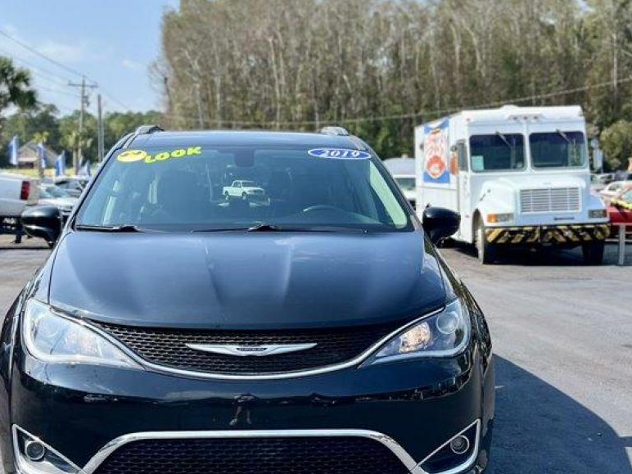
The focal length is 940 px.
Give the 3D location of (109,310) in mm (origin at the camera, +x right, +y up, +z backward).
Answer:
(-762, -271, -3436)

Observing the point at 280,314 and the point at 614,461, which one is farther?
the point at 614,461

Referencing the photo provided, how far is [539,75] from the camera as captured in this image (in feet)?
205

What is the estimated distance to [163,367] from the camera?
327cm

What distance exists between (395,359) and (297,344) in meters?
0.36

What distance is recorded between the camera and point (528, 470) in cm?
460

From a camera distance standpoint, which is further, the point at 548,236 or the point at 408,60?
the point at 408,60

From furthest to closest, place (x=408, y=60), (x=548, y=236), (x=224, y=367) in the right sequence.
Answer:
(x=408, y=60) > (x=548, y=236) > (x=224, y=367)

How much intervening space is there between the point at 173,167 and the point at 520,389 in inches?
115

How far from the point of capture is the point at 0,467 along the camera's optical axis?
180 inches

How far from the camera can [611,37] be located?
66.7 m

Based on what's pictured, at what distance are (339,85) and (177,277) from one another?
58220 mm

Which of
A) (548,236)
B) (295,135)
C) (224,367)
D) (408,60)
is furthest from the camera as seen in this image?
(408,60)

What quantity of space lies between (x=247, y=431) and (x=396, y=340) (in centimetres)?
65

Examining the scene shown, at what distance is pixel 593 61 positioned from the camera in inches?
2586

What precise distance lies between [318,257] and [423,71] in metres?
58.0

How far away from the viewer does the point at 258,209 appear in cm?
471

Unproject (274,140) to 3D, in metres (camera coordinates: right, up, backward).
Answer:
(-0.24, 0.56, -5.49)

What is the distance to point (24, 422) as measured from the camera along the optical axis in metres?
3.40

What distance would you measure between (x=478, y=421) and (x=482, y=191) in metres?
15.9

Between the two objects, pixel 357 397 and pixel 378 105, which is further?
pixel 378 105

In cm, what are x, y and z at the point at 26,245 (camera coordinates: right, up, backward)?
(-718, -20, -2306)

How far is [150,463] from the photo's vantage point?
326cm
